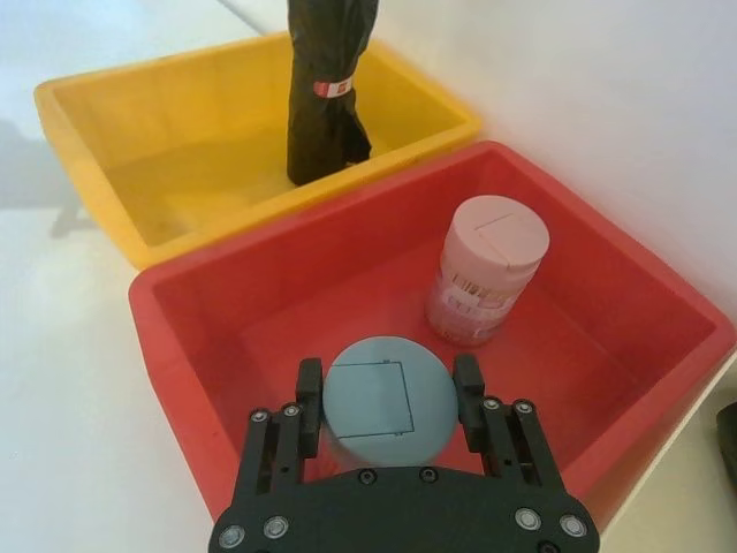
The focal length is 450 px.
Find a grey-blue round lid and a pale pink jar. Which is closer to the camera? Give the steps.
Grey-blue round lid: at (387, 399), depth ≈ 16.2 cm
Pale pink jar: at (486, 271), depth ≈ 21.9 cm
Compare the depths: 16.2 < 21.9
Closer: grey-blue round lid
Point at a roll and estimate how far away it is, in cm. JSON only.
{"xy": [326, 81], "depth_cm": 27.2}
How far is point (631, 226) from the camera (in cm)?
28.3
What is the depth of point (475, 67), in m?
0.320
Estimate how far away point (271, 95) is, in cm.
37.2
